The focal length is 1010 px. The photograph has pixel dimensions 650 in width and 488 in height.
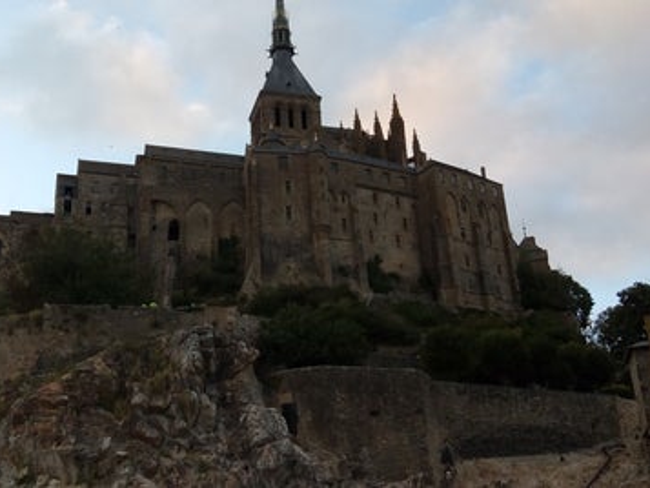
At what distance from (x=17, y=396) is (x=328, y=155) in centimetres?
4166

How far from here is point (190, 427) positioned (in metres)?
32.8

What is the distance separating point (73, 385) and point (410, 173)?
4751 cm

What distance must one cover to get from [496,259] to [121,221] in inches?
1068

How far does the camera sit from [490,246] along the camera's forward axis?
245ft

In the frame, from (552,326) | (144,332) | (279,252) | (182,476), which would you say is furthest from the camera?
(279,252)

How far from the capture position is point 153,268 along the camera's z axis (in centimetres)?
6825

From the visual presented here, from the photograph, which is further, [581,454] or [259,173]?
[259,173]

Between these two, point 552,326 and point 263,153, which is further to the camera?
point 263,153

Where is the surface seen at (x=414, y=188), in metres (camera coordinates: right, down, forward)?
(6.62, -4.16, 76.55)

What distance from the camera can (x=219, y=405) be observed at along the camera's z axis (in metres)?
34.4

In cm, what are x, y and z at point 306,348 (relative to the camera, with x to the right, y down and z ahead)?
(-72, 408, 3952)

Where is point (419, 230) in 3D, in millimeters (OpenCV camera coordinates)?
(6839, -996, 74494)

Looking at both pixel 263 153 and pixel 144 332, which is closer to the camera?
pixel 144 332

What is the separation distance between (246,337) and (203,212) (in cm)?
3444

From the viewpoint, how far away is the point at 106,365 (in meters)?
34.6

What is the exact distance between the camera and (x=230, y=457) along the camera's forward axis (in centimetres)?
3217

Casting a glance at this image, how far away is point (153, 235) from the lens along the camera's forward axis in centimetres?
7029

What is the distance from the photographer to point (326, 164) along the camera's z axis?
71.5m

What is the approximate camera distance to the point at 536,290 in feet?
246

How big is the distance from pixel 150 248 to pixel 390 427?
37.5 metres

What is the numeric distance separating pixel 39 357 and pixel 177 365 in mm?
6884

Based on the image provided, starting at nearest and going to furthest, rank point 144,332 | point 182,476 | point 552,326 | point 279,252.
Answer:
point 182,476 → point 144,332 → point 552,326 → point 279,252
